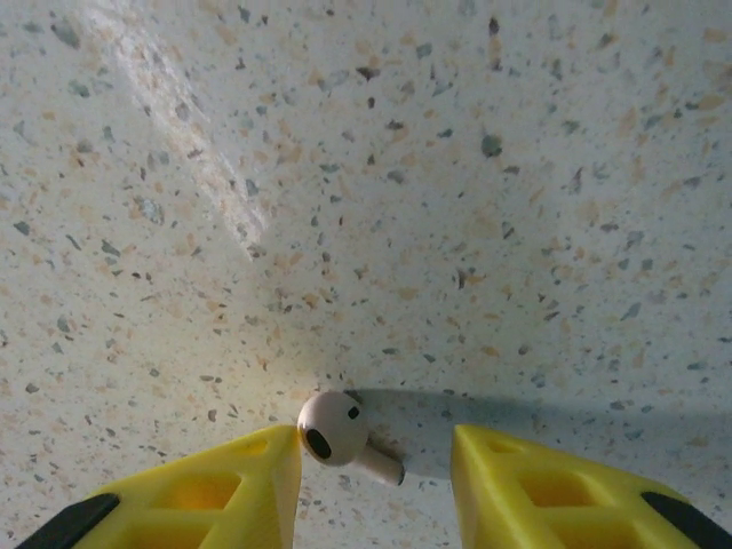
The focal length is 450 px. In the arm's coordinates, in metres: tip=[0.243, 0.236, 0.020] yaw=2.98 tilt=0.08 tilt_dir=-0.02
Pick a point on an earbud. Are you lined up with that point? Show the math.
Earbud: pixel (332, 422)
Where the gripper would land: (375, 426)
Gap right in the image ≈ -0.009 m
Gap up in the image ≈ 0.005 m
Image right, in the arm's axes = (cos(yaw), sin(yaw)) = (cos(2.98), sin(2.98)) = (-0.987, 0.161)
Image up, in the arm's axes = (-sin(yaw), cos(yaw)) = (-0.161, -0.987)
Move = gap right × image right + gap up × image up = -0.009 × (-0.987, 0.161) + 0.005 × (-0.161, -0.987) = (0.008, -0.006) m
Target = tip + move = (0.243, 0.236) + (0.008, -0.006) = (0.251, 0.230) m
Distance to move = √(0.008² + (-0.006)²) = 0.010 m
Lined up (within 0.02 m)? 0.010 < 0.02, so yes
